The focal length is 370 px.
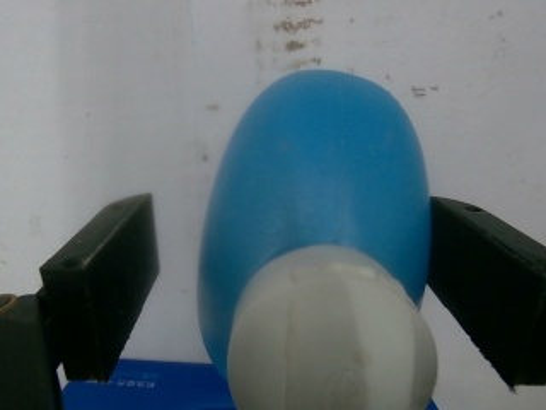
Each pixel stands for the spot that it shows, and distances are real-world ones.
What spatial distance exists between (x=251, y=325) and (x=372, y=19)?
0.718 feet

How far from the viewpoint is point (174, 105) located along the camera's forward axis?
0.226m

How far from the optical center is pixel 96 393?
0.238 metres

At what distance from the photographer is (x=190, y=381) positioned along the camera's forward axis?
0.251m

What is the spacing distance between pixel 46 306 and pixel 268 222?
4.6 centimetres

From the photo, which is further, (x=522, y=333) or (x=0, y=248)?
(x=0, y=248)

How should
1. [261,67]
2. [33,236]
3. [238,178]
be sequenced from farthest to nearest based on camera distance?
[33,236]
[261,67]
[238,178]

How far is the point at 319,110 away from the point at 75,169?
218 mm

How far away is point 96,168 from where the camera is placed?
234mm

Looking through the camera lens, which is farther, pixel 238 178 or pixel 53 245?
pixel 53 245

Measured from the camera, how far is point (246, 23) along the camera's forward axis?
216 mm

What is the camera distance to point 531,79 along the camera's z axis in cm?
22.9

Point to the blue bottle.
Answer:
[326, 195]

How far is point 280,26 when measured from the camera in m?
0.217

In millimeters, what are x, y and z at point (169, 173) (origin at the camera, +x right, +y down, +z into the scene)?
(-67, -20, 236)

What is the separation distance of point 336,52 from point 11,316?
211mm

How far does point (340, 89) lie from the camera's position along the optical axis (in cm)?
7.4

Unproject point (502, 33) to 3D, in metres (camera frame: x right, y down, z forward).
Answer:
(0.134, -0.100, 0.222)
